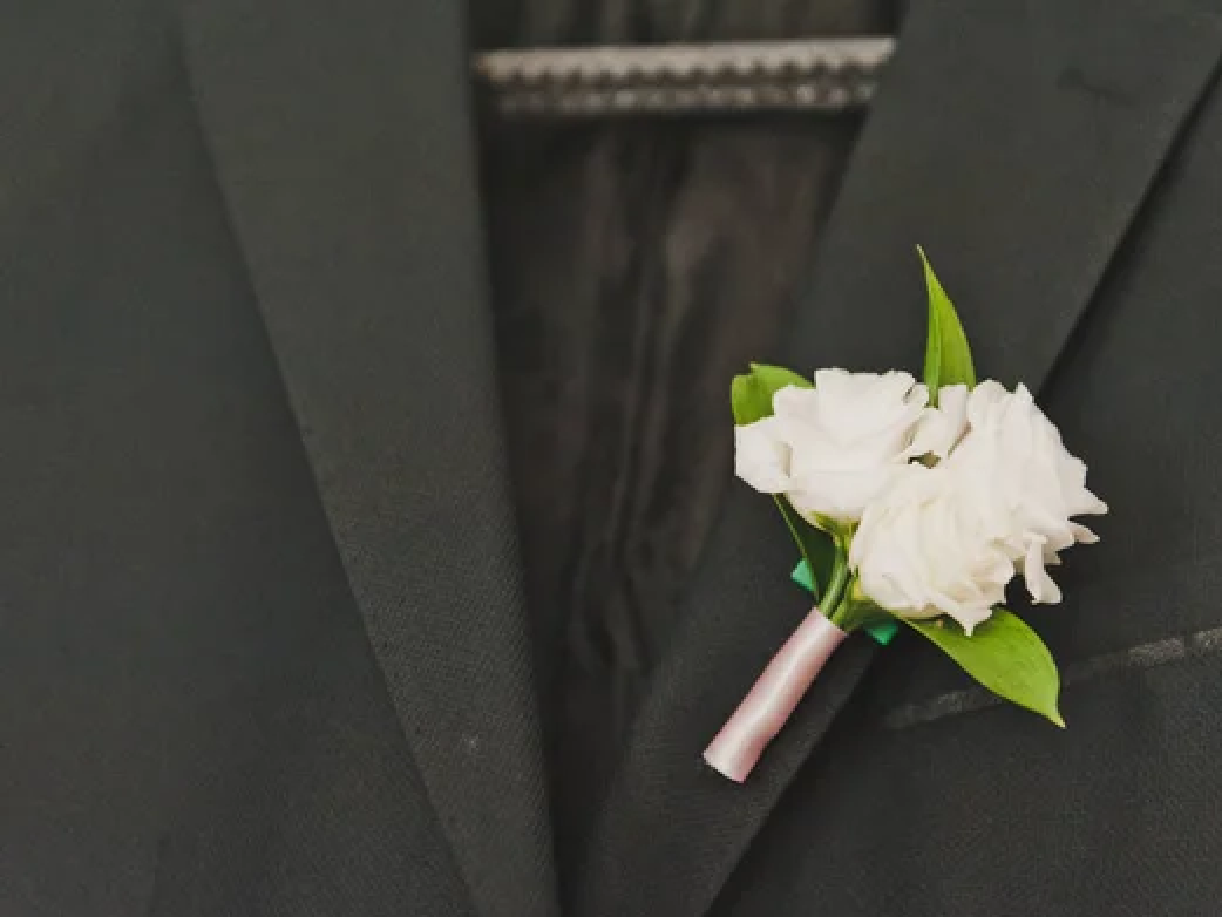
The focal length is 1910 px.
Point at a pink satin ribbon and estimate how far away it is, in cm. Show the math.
Pixel: (772, 697)
Edges: (721, 772), (829, 622)
Size in the image = √((829 - 721)² + (772 - 622)²) = 185 px
True size ≈ 4.3 cm
Distance from the camera = focal length × true size / size in the image = 1910 × 4.3 / 185 = 44.4 cm
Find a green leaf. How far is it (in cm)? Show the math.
Pixel: (1002, 660)
Edges: (906, 622), (1058, 695)
Size in the image = √((1058 - 906)² + (695 - 622)²) = 169 px
True size ≈ 3.8 cm
Distance from the camera = focal length × true size / size in the image = 1910 × 3.8 / 169 = 42.9 cm
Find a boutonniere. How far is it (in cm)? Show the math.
Pixel: (906, 519)
Edges: (737, 782), (948, 299)
Size in the image = √((948 - 737)² + (782 - 299)²) = 527 px
True size ≈ 11.6 cm
Distance from the camera = focal length × true size / size in the image = 1910 × 11.6 / 527 = 42.0 cm
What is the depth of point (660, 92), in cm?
53.1
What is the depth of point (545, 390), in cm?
55.5
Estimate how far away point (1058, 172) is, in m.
0.48
